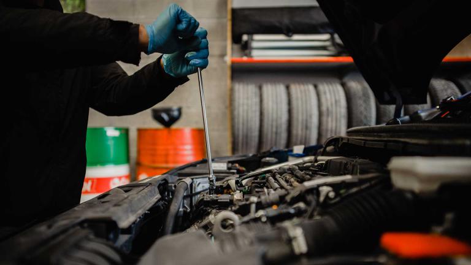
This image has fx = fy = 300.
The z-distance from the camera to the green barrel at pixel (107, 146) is 2.446 m.
